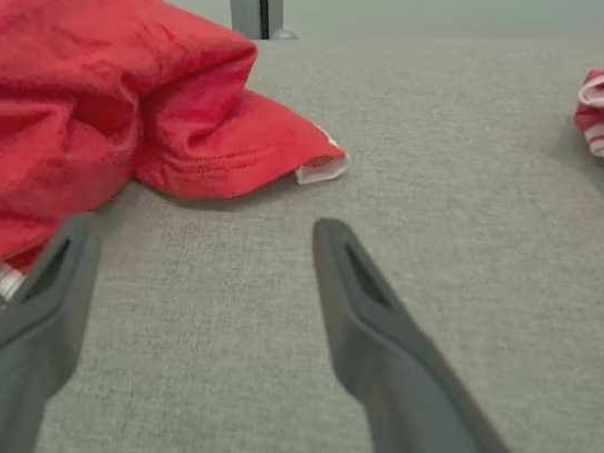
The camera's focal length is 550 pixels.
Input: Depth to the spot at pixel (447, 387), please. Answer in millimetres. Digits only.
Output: 76
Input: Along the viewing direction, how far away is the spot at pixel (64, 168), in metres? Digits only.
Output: 0.174
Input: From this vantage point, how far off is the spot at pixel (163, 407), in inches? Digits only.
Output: 6.3
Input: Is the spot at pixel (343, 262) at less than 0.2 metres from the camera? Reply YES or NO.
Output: YES
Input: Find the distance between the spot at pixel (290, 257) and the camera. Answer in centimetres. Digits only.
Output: 20.4
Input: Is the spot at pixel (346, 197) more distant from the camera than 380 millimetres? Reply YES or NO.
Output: NO
